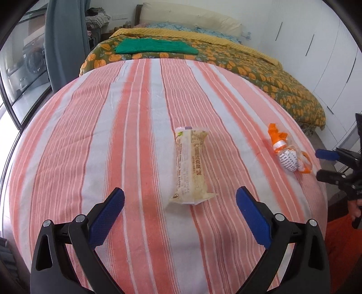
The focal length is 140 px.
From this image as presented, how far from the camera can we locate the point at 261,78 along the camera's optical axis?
0.519 m

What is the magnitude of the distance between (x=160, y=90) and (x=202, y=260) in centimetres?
27.0

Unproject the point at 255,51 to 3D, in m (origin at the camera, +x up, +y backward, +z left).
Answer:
(1.082, -1.037, -0.817)

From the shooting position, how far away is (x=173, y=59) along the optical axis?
1.252 feet

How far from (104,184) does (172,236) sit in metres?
0.084

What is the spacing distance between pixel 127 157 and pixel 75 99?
0.192 meters

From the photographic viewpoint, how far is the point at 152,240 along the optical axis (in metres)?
0.101

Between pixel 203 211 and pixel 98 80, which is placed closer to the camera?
pixel 203 211

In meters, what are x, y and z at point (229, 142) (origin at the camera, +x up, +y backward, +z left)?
(0.013, -0.190, -0.069)

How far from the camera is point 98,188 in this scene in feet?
0.393

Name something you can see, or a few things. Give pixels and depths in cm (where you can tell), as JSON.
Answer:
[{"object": "long beige wrapper", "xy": [191, 166], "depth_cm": 12.6}, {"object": "pink-striped cloth", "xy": [113, 140], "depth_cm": 16.0}, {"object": "orange-flowered cover", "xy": [260, 68]}, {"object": "folded green towel", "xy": [156, 46], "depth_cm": 45.9}]

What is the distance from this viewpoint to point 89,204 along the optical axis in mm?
108

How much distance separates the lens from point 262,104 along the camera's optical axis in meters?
0.307

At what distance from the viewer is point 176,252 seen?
9.8 centimetres

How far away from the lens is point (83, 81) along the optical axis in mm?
241

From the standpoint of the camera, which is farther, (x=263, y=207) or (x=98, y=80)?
(x=98, y=80)

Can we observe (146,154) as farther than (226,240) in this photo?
Yes
